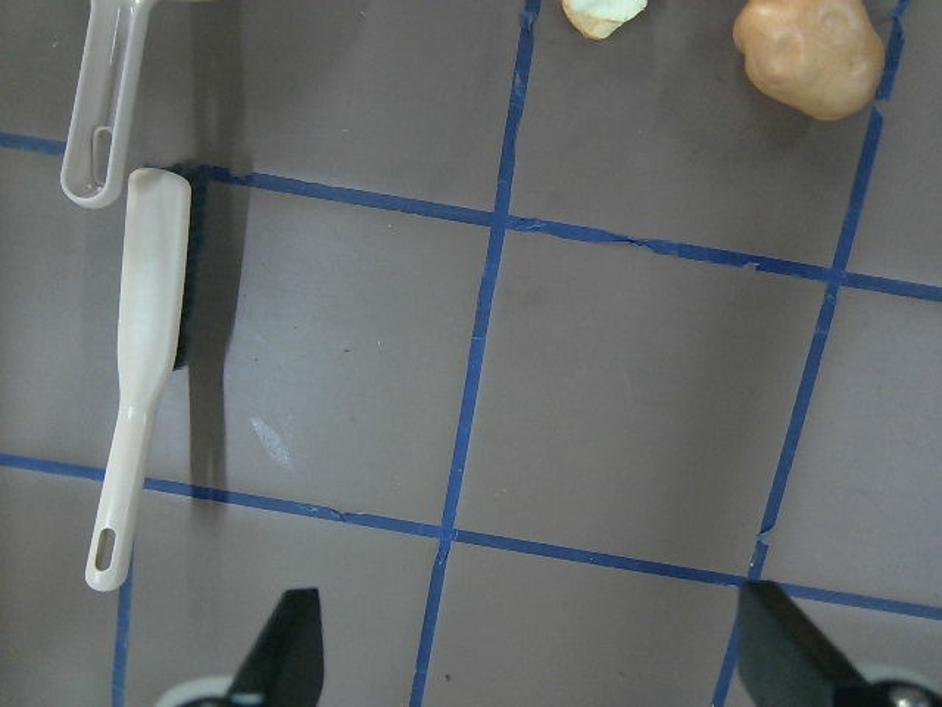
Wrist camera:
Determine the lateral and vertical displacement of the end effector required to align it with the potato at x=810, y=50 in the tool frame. 7.3 inches to the right; 8.2 inches up
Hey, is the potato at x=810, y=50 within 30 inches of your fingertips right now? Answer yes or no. yes
